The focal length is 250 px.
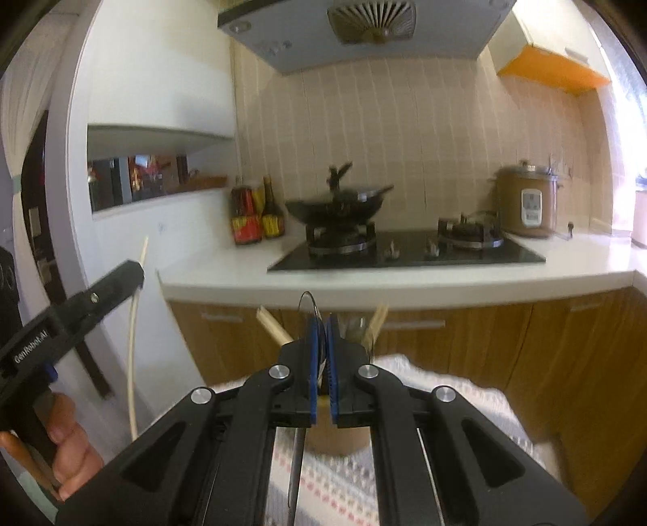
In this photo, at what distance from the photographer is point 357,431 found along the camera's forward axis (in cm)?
23.1

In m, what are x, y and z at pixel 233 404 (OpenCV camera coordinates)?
(-0.029, 0.046, 0.068)

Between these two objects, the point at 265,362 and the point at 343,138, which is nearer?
the point at 265,362

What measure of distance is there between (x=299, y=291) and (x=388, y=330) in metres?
0.21

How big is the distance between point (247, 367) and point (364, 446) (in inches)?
20.30

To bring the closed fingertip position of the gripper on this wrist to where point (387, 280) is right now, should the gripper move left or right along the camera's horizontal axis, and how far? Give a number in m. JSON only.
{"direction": "right", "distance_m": 0.132}

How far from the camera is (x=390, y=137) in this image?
2.938 ft

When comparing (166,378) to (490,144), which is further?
(490,144)

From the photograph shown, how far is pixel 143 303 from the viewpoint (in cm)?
58.0

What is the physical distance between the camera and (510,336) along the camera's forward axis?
44.4 centimetres

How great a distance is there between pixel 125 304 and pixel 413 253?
789 millimetres

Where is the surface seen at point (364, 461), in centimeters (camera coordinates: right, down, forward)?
(5.3, 24.5, 23.3)

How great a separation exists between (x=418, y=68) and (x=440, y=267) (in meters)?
0.88

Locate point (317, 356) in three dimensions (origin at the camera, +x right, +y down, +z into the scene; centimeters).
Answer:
(-0.2, 3.6, 9.2)

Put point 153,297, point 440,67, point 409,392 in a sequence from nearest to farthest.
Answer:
point 409,392
point 153,297
point 440,67

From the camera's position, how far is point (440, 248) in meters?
0.63

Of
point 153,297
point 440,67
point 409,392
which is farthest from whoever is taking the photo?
point 440,67

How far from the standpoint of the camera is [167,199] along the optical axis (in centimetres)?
68.1

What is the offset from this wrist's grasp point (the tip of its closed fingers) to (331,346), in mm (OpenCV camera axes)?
(3, -3, -34)

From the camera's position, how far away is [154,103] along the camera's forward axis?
1.823 feet

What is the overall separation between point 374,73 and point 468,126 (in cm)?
45.0

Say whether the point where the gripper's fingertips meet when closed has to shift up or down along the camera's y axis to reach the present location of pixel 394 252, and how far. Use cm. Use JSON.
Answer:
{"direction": "up", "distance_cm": 6.3}

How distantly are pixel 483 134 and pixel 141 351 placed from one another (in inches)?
57.26

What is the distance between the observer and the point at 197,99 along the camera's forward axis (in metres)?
0.75

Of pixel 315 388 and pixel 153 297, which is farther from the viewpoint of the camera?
pixel 153 297

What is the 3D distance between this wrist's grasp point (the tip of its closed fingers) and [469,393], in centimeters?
32.1

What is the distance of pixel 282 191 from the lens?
3.557 ft
